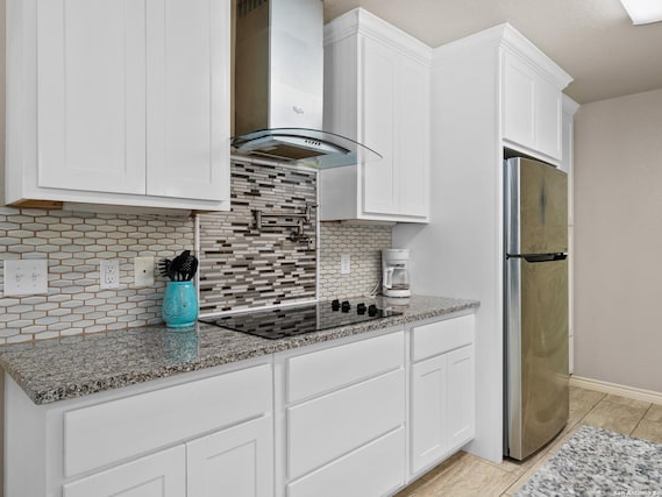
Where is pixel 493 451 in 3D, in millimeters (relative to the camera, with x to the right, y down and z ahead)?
(921, 1144, 2517)

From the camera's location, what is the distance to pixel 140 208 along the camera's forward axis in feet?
5.50

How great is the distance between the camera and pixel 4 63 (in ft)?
5.10

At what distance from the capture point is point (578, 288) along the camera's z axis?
3844 mm

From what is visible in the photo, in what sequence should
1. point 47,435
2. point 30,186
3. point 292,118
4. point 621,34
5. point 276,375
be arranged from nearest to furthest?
point 47,435 < point 30,186 < point 276,375 < point 292,118 < point 621,34

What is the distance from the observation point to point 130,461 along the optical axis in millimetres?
1222

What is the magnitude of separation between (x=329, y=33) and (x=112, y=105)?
4.58 ft

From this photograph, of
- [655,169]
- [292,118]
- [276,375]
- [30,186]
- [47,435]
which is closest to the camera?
[47,435]

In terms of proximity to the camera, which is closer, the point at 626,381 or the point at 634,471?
the point at 634,471

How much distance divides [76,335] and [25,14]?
1.05 meters

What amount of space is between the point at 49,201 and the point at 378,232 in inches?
76.1

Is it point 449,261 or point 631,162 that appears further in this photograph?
point 631,162

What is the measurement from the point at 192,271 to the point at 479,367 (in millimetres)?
1709

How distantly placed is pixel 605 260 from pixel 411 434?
2.57 metres

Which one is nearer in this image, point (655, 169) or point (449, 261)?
point (449, 261)

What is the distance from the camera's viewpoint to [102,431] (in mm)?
1176

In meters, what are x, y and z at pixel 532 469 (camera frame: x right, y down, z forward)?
(1.09, 1.20, 2.42)

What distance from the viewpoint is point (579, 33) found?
2.51 metres

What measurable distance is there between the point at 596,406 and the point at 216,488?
3117 millimetres

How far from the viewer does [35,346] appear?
4.99ft

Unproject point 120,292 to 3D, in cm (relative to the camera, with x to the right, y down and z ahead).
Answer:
(-82, 17, 178)

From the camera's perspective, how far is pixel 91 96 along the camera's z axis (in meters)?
1.42

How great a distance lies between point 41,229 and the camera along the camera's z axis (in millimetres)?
1594
